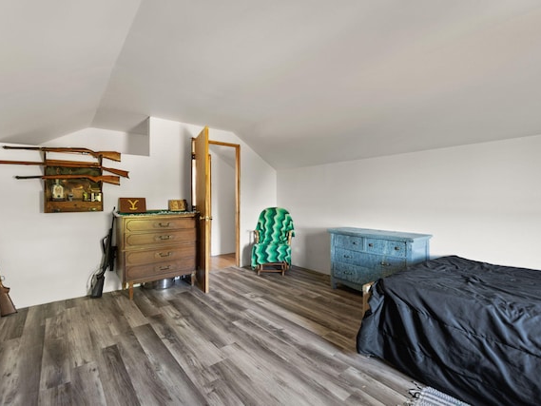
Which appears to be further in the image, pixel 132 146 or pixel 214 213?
pixel 214 213

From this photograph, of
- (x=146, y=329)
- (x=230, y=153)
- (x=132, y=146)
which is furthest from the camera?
(x=230, y=153)

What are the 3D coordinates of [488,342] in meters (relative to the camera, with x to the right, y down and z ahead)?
(1.21, 0.77, 1.41)

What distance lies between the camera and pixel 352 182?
3625mm

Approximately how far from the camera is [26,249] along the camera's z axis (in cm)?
273

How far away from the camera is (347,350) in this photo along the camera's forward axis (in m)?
1.92

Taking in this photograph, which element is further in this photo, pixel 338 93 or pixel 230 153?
pixel 230 153

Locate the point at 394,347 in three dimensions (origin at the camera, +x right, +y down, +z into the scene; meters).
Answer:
(0.85, 0.99, 1.75)

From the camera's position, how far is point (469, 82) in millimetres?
1921

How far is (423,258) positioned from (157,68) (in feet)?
10.6

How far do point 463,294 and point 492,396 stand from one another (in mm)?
524

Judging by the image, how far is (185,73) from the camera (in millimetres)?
2229

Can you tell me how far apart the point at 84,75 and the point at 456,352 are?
3053 mm

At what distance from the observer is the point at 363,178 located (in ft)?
11.5

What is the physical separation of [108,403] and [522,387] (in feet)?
7.23

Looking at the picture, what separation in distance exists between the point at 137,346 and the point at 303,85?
104 inches

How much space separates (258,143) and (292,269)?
2172 millimetres

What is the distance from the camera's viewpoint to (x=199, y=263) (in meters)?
3.31

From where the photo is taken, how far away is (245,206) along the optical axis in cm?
438

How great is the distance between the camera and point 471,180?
2.55 meters

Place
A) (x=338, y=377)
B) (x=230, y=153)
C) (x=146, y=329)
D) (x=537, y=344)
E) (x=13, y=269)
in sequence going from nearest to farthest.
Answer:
(x=537, y=344), (x=338, y=377), (x=146, y=329), (x=13, y=269), (x=230, y=153)

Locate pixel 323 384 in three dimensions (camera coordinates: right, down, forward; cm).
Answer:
(33, 113, 158)

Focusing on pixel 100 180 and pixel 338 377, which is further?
pixel 100 180
